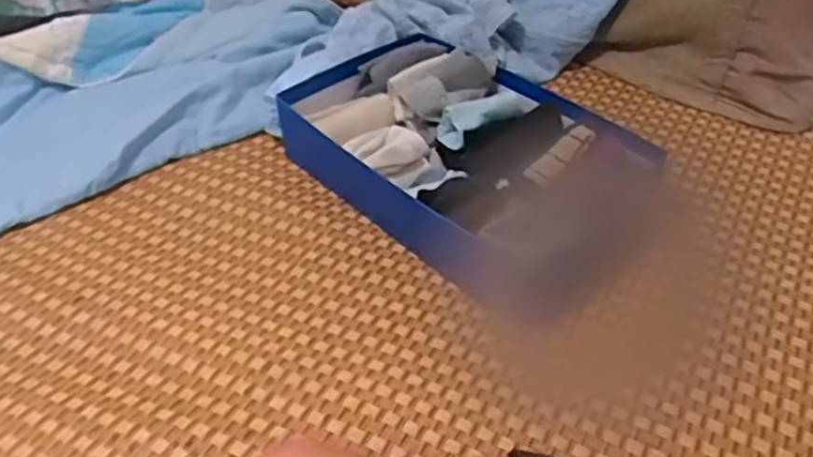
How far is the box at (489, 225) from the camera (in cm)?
61.7
